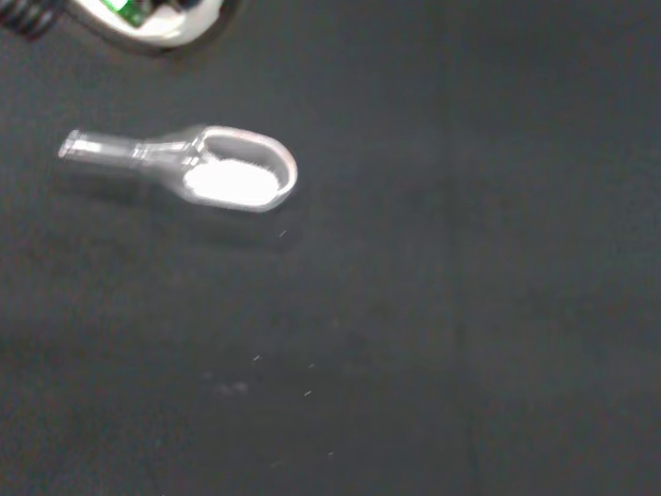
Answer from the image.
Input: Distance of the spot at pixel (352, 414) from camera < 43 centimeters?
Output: Yes
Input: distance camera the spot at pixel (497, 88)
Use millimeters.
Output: Estimated at 401 millimeters.
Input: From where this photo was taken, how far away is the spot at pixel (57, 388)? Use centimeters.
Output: Approximately 25.4 centimeters.
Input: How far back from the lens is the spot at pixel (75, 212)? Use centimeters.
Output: That's 29.7 centimeters.
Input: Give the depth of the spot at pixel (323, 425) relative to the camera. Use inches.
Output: It's 10.4 inches away.
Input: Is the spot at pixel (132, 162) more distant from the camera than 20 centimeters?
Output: Yes
